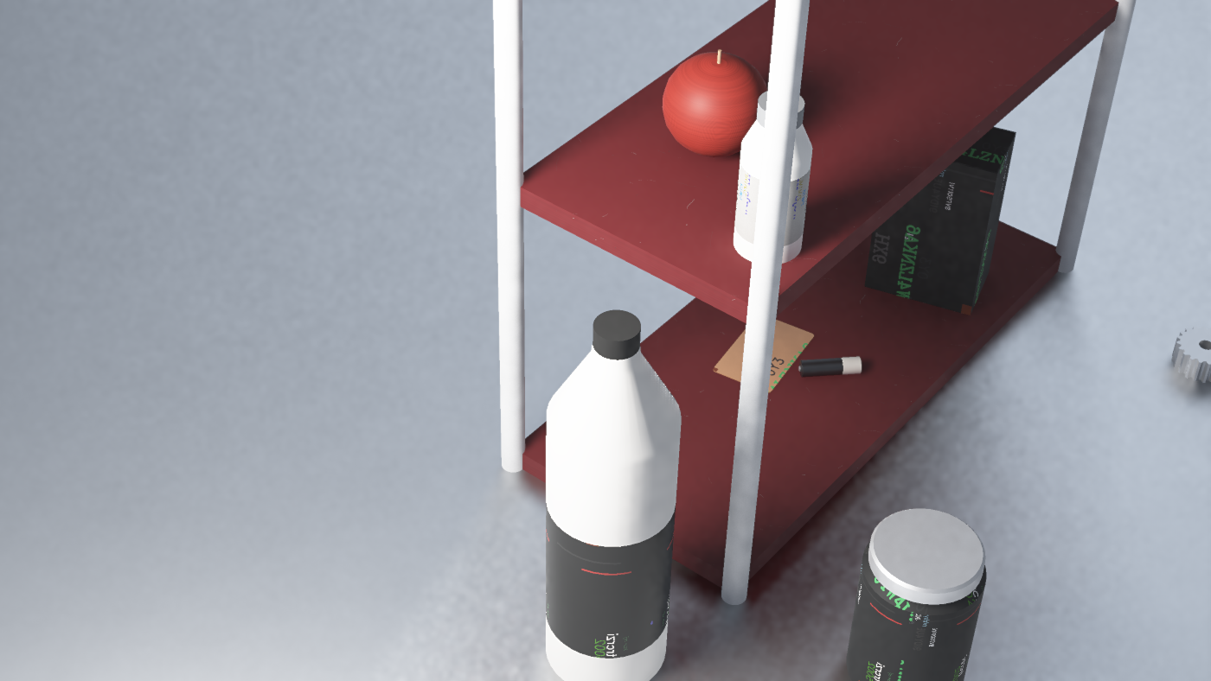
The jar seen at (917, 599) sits 1.31 m from the camera.
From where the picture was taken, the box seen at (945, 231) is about 1.65 m away.
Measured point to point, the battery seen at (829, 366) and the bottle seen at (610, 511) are 0.40 m apart.
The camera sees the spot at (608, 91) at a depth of 1.97 m.
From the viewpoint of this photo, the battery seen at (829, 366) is 1.62 m away.
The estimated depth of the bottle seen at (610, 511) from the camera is 1.27 m.
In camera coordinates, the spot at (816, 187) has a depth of 1.39 m.
